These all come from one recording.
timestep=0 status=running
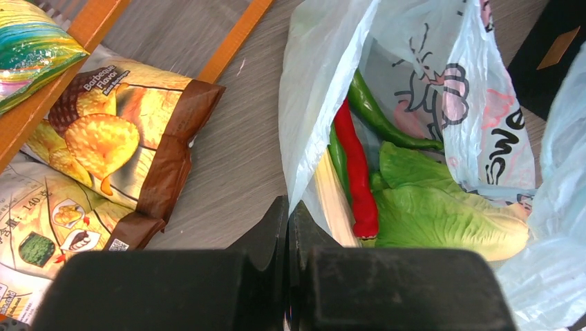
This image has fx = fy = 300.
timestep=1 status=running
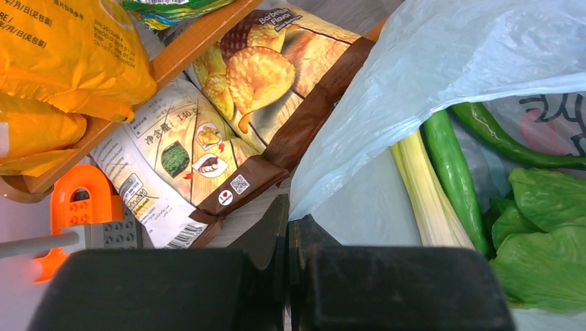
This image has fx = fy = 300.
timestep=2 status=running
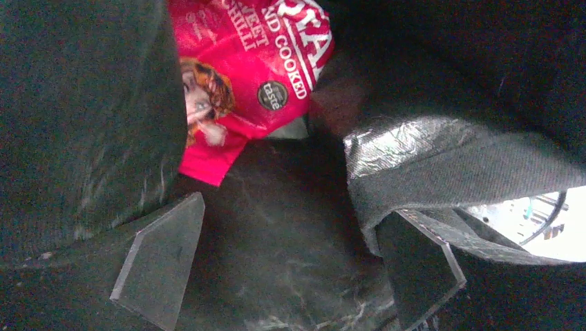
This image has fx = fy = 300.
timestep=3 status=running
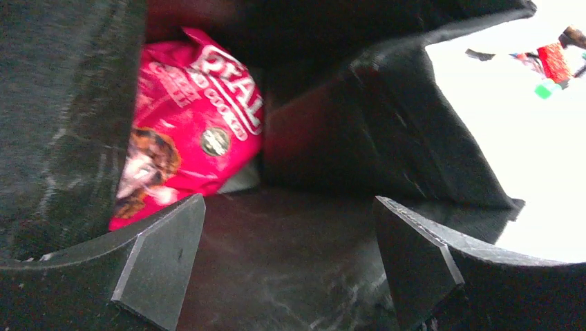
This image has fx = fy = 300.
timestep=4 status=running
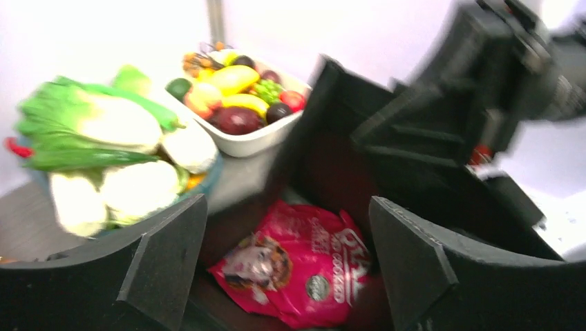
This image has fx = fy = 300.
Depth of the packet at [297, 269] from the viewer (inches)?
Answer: 17 inches from the camera.
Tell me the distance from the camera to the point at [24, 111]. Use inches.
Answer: That's 16 inches.
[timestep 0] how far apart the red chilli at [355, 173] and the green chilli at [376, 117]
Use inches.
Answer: Somewhere around 3 inches.
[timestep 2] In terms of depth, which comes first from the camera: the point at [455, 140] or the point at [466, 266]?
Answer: The point at [466, 266] sits closer.
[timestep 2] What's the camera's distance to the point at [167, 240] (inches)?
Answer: Approximately 4 inches.
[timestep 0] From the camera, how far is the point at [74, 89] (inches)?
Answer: Estimated at 11 inches.
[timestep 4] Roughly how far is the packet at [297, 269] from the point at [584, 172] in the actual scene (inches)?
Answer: Around 22 inches.
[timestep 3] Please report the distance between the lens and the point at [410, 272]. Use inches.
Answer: It's about 4 inches away.
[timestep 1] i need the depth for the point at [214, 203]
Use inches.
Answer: Somewhere near 12 inches.
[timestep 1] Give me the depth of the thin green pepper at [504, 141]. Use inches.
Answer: I'd estimate 10 inches.
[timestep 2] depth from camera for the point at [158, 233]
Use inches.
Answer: That's 4 inches.
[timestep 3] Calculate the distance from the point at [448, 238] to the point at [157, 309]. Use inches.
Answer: That's roughly 4 inches.
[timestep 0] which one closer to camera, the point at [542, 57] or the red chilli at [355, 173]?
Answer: The red chilli at [355, 173], I think.
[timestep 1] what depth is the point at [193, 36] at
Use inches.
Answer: 9 inches.
